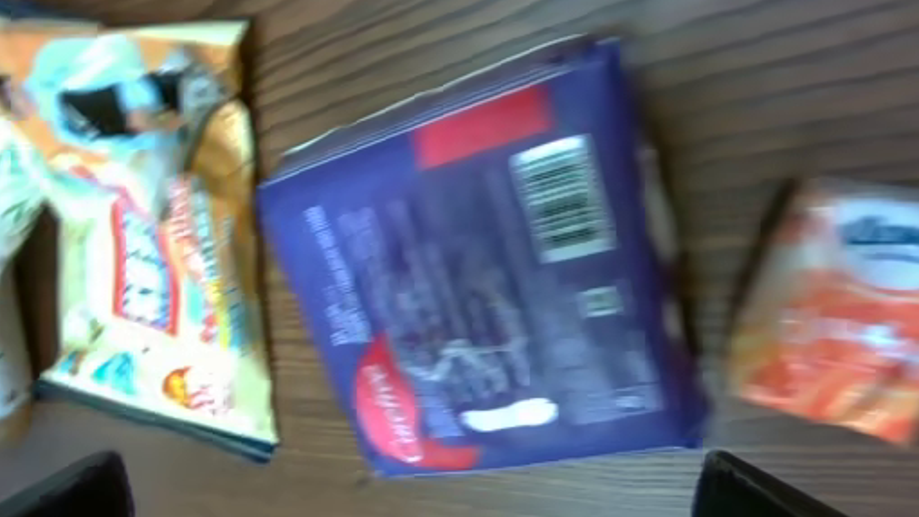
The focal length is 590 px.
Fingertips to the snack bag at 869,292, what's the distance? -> roughly 15.1 cm
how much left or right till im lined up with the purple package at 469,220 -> Best guess: 1.7 cm to the right.
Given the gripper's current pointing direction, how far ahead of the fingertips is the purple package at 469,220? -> The purple package at 469,220: 8.7 cm.
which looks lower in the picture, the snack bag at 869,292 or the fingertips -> In the picture, the fingertips appear lower than the snack bag at 869,292.
